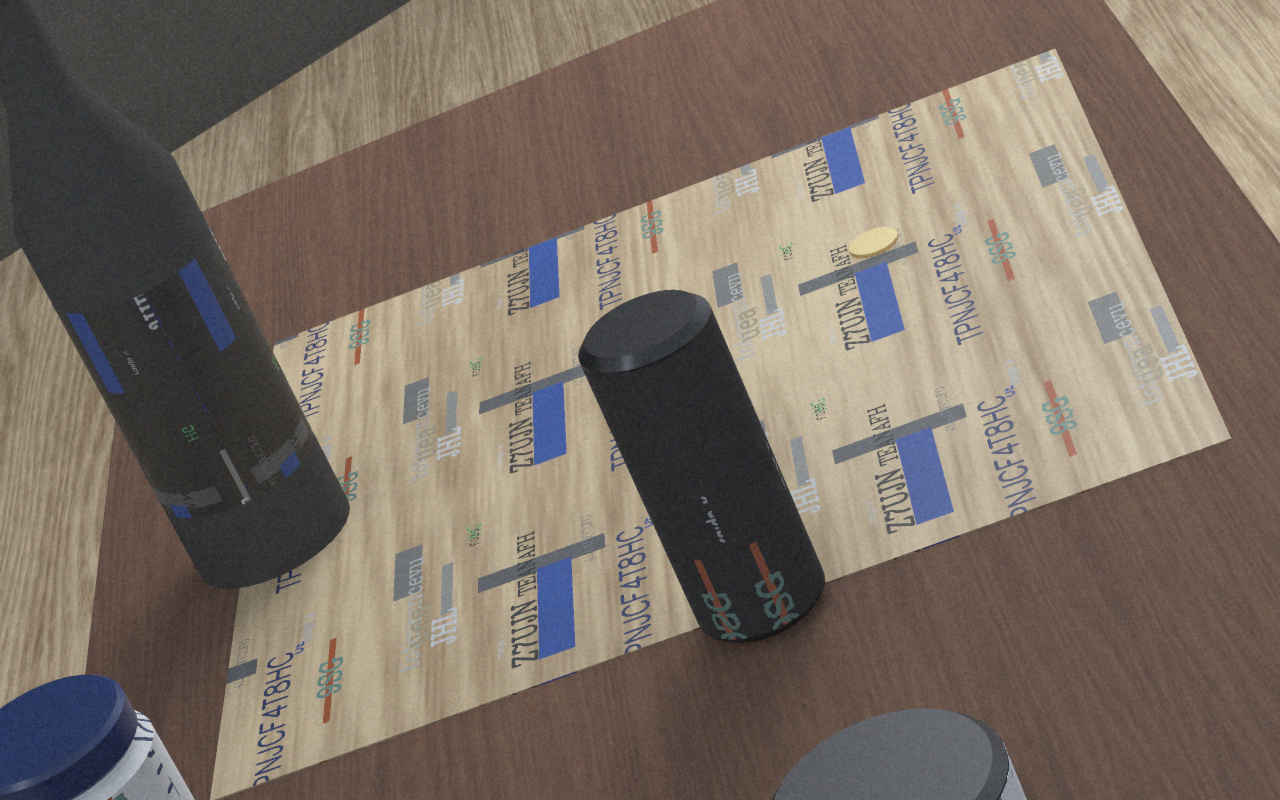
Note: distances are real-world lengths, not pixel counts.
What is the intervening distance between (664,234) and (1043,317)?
0.898 ft

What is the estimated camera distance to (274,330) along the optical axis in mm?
1601

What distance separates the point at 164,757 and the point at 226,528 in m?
0.257

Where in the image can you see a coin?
(873, 242)

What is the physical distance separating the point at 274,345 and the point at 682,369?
0.515 m

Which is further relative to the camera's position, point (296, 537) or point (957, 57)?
point (957, 57)

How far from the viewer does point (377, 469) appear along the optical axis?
1.416 meters

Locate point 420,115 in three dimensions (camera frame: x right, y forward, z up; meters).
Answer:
(-0.257, 3.555, 0.333)

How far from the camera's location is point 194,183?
11.970 feet

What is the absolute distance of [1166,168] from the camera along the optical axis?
1374mm

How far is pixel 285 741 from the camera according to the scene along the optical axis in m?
1.239

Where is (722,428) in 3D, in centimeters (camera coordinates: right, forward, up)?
(3.1, 112.6, -1.1)

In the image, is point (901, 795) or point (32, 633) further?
point (32, 633)

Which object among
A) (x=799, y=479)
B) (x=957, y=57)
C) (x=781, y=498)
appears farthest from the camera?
(x=957, y=57)

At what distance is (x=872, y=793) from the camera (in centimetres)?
100.0

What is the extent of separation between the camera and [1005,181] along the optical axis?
56.01 inches

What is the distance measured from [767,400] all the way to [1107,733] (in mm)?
329

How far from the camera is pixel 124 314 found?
1.299 meters
